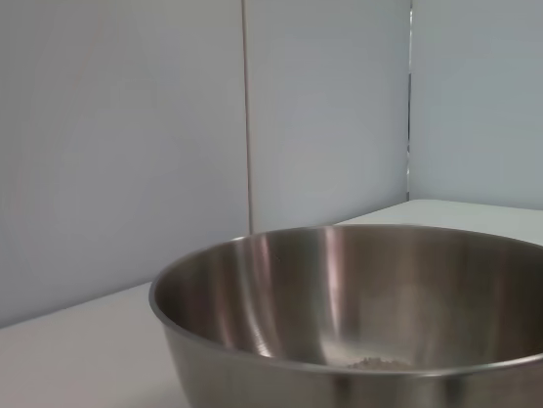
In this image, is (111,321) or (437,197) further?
(437,197)

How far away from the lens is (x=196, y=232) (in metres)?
0.638

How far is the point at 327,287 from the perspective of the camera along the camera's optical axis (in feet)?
1.269

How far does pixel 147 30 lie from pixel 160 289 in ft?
1.119

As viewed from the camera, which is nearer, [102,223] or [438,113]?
[102,223]

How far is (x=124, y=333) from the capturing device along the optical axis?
468 millimetres

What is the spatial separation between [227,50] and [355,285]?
351 mm

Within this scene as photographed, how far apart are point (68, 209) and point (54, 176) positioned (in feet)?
0.106

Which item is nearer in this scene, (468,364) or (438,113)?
(468,364)

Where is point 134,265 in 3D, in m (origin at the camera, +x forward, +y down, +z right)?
(0.582, 0.060, -0.133)

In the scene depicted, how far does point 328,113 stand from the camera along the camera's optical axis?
0.797 metres

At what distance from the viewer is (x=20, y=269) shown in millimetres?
499

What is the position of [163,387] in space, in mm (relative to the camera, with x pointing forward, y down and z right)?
(376, 115, -68)

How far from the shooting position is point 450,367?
35.2 centimetres

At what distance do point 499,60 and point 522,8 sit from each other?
0.074 m

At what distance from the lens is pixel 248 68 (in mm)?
670

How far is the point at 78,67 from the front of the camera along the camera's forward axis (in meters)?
0.514

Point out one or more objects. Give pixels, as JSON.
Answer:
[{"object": "little rice", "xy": [379, 364]}]
